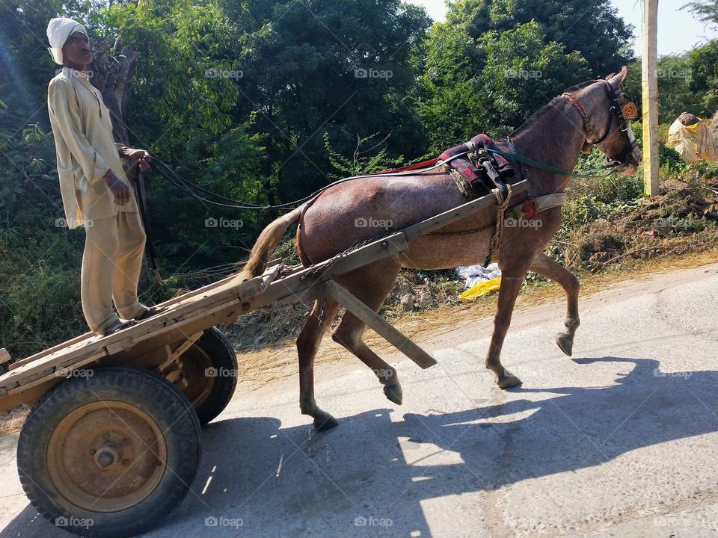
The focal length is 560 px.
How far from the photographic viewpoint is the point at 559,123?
4.60 metres

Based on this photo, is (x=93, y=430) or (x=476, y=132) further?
(x=476, y=132)

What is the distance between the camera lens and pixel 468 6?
2377 cm

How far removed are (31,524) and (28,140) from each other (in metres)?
6.26

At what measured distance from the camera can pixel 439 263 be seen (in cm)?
445

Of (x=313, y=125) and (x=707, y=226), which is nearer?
(x=707, y=226)

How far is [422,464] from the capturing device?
11.8ft

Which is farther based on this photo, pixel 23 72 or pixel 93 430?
pixel 23 72

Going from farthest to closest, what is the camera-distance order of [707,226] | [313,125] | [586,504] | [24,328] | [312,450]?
[313,125], [707,226], [24,328], [312,450], [586,504]

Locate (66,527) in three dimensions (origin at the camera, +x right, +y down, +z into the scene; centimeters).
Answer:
(-168, 149, 324)

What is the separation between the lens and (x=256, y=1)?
14000 mm

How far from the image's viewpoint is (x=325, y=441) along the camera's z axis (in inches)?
160

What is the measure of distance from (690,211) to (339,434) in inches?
296

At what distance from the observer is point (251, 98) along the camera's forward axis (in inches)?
544

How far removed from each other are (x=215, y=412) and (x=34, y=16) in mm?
7634

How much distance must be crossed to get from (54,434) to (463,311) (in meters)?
4.93

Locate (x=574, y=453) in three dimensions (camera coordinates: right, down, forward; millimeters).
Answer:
(1309, 1123, 3420)

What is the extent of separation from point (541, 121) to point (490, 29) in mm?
19673

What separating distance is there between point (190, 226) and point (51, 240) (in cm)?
232

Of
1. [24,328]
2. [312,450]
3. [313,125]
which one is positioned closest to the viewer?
[312,450]

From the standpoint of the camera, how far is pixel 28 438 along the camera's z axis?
3.19 meters

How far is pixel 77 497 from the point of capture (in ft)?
11.0

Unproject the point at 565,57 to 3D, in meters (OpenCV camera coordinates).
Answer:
(5.87, -6.02, 16.00)
